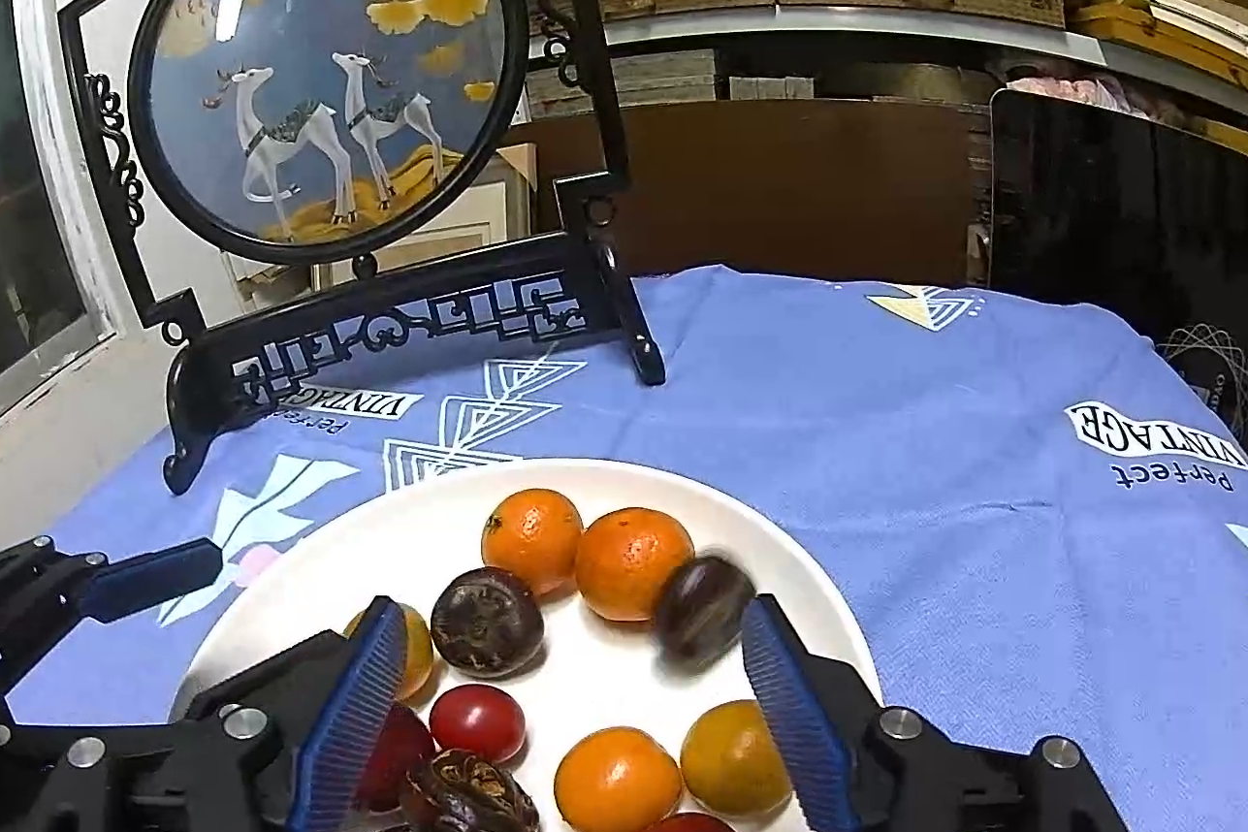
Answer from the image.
- Tell me the distance from the viewpoint to the blurred dark fruit at pixel [703, 601]. [mm] A rough figure will do.
= 190
- How wide do my fingers need to spread to hold the blurred dark fruit at pixel [703, 601]? [mm] A rough figure will do.
= 39
- How far is the framed deer screen at pixel [332, 72] away from the blurred dark fruit at pixel [703, 601]? [mm] A rough figure will do.
= 395
- Compute the norm of the vector from the tabletop at pixel [1009, 469] to the small red tomato at pixel [476, 724]. [mm] A rough figure will do.
= 276
- whats closer to the camera the small red tomato at pixel [476, 724] or the framed deer screen at pixel [332, 72]
= small red tomato
